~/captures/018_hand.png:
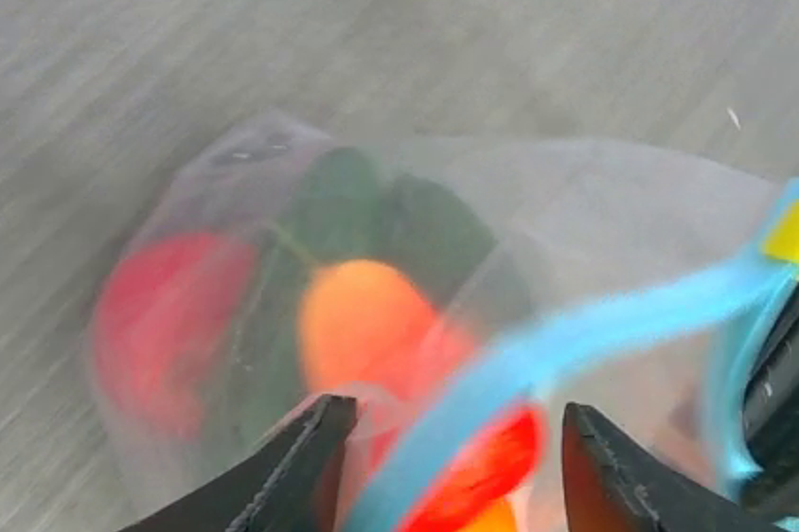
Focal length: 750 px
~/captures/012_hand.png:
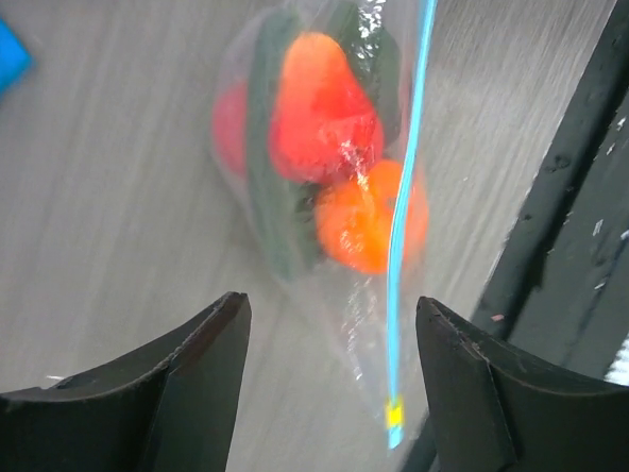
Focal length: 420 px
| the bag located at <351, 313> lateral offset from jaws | 1.4 centimetres to the right. |
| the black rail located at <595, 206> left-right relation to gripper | Right. |
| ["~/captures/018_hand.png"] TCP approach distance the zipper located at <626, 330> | 0.9 centimetres. |
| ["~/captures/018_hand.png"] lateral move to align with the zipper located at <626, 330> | 3.2 centimetres to the right. |
